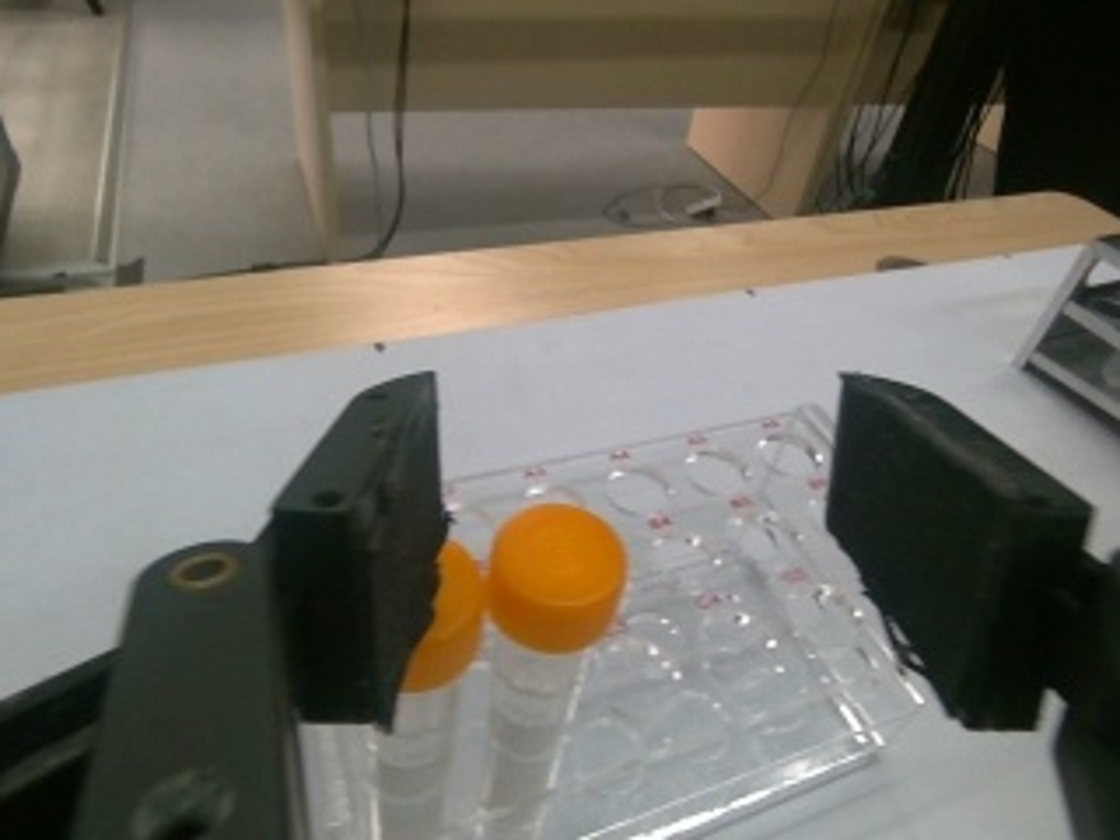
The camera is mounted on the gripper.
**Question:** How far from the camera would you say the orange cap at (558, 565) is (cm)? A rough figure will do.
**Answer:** 11

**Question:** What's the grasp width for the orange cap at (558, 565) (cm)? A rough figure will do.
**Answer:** 2

